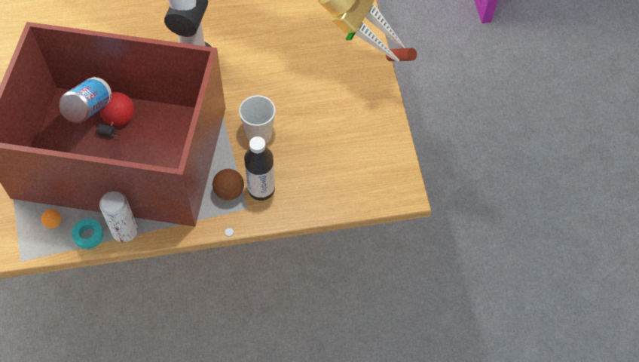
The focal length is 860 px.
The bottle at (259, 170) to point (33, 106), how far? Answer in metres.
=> It comes to 0.53 m.
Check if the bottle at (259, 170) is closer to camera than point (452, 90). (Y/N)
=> Y.
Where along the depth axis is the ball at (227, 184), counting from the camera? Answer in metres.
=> It's 1.76 m away.
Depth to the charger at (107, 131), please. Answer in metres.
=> It's 1.86 m away.
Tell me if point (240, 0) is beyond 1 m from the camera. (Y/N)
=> Y.
